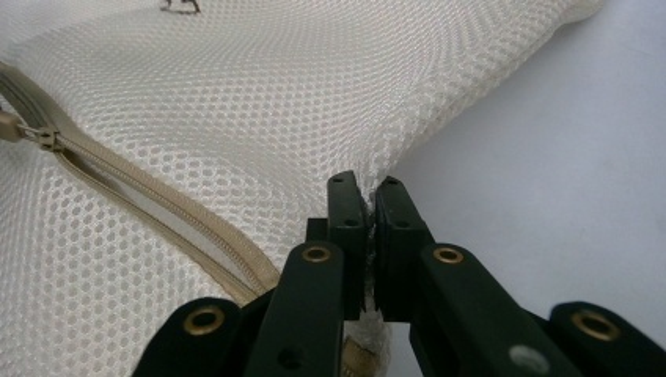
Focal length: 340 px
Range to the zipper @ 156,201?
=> approximately 10.9 cm
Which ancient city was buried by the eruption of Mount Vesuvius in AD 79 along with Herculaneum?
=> Pompeii was buried by that eruption along with Herculaneum.
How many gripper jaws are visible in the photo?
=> There are two gripper jaws.
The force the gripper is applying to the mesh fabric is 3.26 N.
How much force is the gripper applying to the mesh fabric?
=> The gripper is applying a force of 3.26 N.
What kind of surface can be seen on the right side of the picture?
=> It is a plain, smooth, pale surface that looks white or light grey.
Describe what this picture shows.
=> A black two-jawed gripper is pinching the edge of a white mesh fabric item that has a beige zipper.
